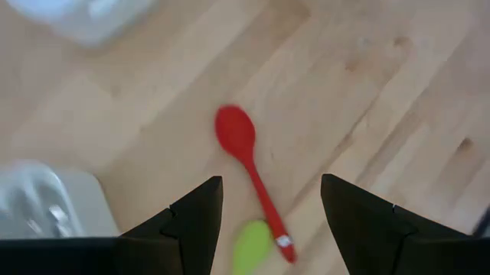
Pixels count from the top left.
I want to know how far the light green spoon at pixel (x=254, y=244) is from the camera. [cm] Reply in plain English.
The depth is 29 cm.
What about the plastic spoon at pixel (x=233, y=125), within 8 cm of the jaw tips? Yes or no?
No
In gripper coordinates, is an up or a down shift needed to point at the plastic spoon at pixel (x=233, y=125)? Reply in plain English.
To aim directly at the plastic spoon at pixel (x=233, y=125), the end effector must shift, in its own frame, down.
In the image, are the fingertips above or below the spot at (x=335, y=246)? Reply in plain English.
In the image, the fingertips are above the spot at (x=335, y=246).
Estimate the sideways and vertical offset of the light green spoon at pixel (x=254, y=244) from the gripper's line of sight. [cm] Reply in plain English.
0 cm to the left and 16 cm down, roughly.
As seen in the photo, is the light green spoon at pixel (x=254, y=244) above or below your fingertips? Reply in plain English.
In the photo, the light green spoon at pixel (x=254, y=244) is below the fingertips.
